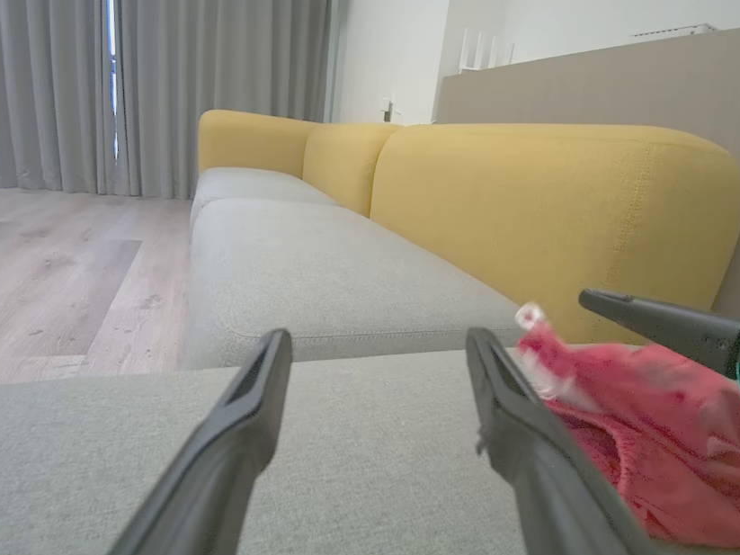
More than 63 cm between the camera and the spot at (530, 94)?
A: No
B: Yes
B
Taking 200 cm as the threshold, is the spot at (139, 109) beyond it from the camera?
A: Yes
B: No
A
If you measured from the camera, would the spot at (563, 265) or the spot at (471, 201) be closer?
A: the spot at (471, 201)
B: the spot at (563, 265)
B
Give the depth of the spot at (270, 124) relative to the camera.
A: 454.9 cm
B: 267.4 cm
B
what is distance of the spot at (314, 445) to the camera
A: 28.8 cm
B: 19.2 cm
A
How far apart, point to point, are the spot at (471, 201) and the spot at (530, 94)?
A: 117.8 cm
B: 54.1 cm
B
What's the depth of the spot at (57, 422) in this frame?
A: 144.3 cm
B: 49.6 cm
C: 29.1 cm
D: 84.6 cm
C
